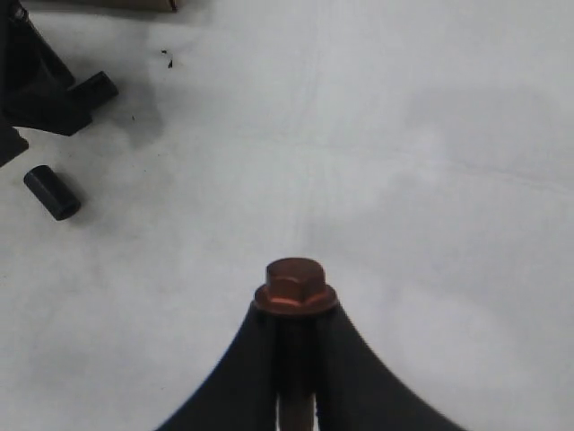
Question: checking depth order, the copper bolt at pixel 296,285 or the spot at pixel 276,234 nearer the camera?
A) the spot at pixel 276,234 B) the copper bolt at pixel 296,285
Answer: B

Question: Tell me the distance from the viewpoint to the spot at pixel 143,358.
A) 0.50 meters B) 0.26 meters
Answer: B

Question: How far does the spot at pixel 512,63 lie from the point of view of this shot?
A) 0.09 meters B) 0.05 meters C) 0.30 meters D) 0.17 meters
Answer: C

Question: Is the spot at pixel 248,388 nearer to the point the photo was taken from than the spot at pixel 26,267?
A) Yes B) No
Answer: A

